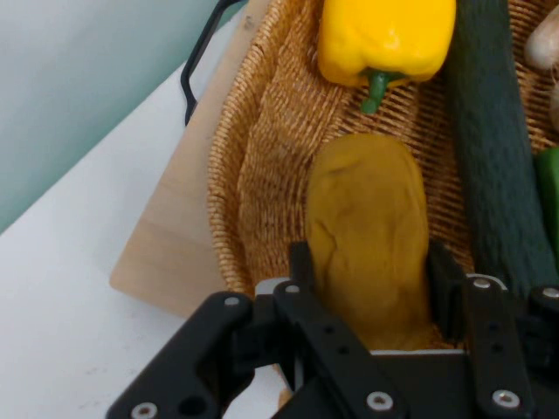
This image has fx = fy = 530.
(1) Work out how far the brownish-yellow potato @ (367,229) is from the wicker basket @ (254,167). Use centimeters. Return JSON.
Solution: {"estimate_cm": 12.8}
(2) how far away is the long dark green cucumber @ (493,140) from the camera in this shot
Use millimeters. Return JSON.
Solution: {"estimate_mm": 267}
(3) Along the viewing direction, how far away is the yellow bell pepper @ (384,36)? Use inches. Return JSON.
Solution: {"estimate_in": 10.8}
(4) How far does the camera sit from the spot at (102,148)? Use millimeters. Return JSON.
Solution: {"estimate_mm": 357}
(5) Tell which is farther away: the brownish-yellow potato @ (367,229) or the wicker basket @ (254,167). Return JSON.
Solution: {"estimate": "wicker basket"}
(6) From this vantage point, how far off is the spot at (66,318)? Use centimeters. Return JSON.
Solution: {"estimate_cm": 32.6}
